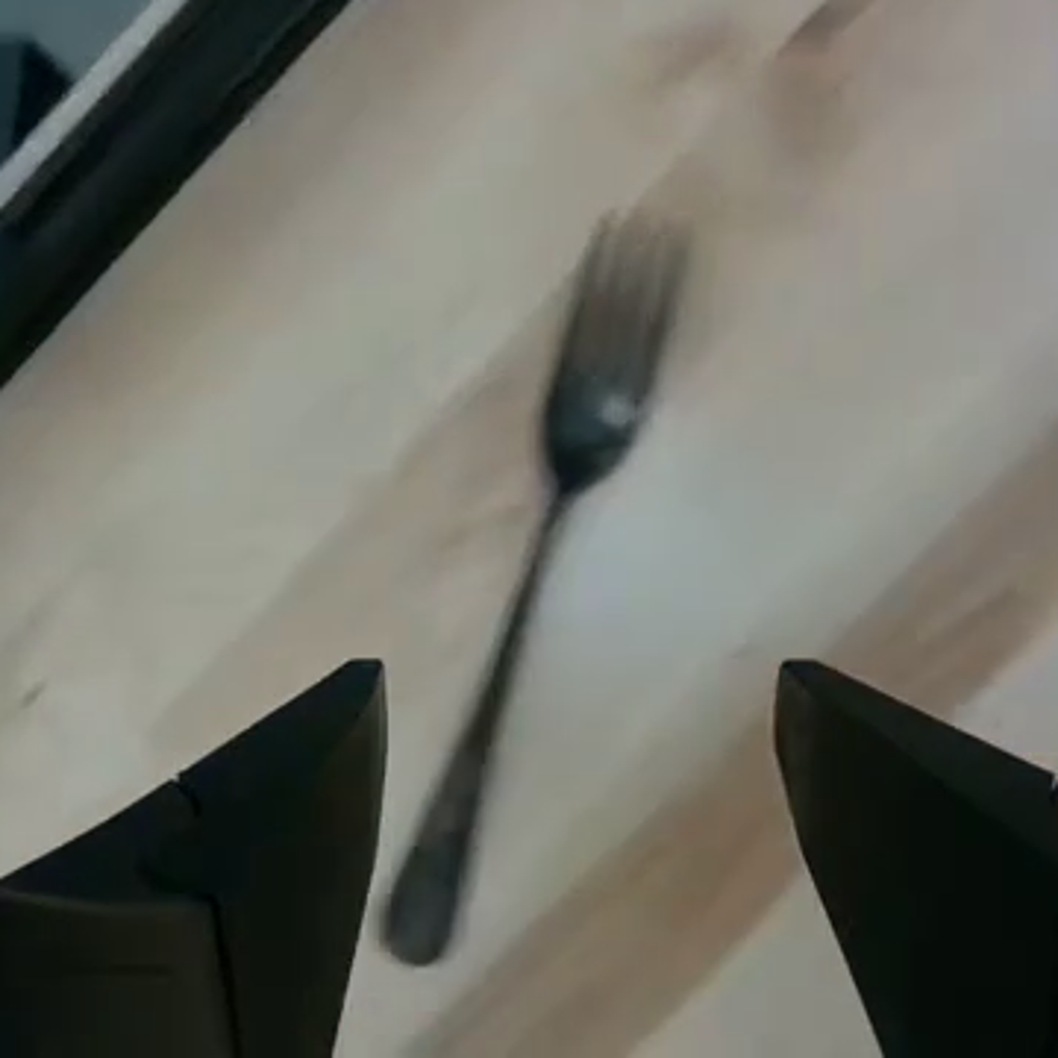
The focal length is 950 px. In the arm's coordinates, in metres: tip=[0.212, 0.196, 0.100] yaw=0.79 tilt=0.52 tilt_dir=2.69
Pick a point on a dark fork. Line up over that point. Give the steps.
Dark fork: pixel (633, 268)
Spot straight below the gripper: (628, 690)
Error right in the image ≈ 0.003 m
Error up in the image ≈ 0.099 m
Image right, in the arm's axes = (cos(yaw), sin(yaw)) = (cos(0.79), sin(0.79)) = (0.704, 0.710)
Image up, in the arm's axes = (-sin(yaw), cos(yaw)) = (-0.710, 0.704)
Move = error right × image right + error up × image up = 0.003 × (0.704, 0.710) + 0.099 × (-0.710, 0.704) = (-0.068, 0.072) m
Target = tip + move = (0.212, 0.196) + (-0.068, 0.072) = (0.144, 0.268) m
Length of the move = √((-0.068)² + 0.072²) = 0.099 m
Lined up to begin with (within 0.02 m)? 0.099 ≥ 0.02, so no
